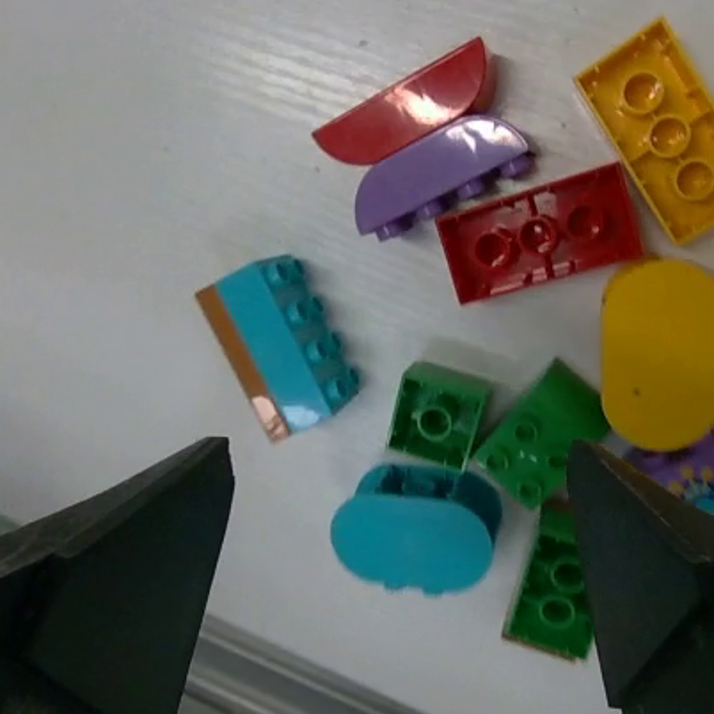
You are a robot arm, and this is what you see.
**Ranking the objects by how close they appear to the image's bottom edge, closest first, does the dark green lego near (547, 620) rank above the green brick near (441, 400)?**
Yes

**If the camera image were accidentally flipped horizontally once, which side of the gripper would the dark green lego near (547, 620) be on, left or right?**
Left

